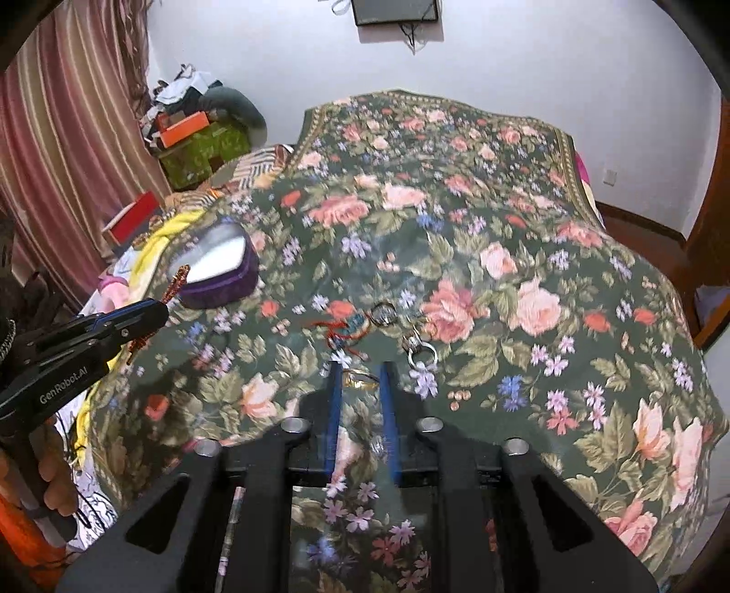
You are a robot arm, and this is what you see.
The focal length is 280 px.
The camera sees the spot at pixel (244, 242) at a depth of 257 millimeters.
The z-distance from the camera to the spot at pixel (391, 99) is 644 millimeters.
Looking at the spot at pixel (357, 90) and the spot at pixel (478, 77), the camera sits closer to the spot at pixel (478, 77).
